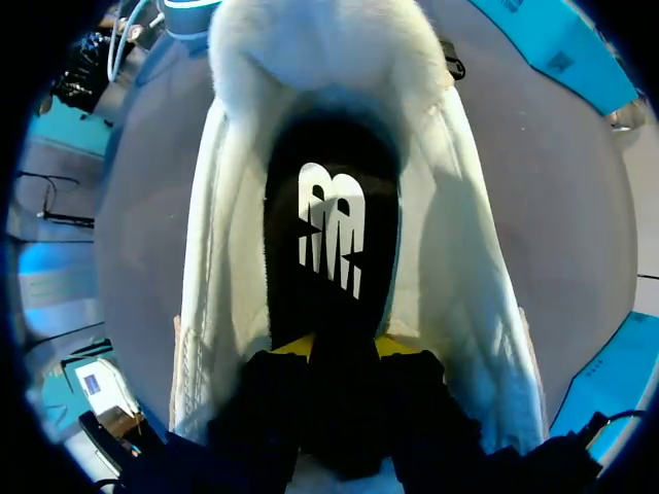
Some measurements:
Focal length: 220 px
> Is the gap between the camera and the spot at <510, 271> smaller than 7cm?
no
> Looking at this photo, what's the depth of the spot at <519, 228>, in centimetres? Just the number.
12.4
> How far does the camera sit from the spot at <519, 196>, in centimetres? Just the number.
12.3
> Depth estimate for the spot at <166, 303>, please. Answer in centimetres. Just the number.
14.2
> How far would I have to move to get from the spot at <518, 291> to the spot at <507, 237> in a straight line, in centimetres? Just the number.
4.4
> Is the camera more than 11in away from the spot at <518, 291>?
no
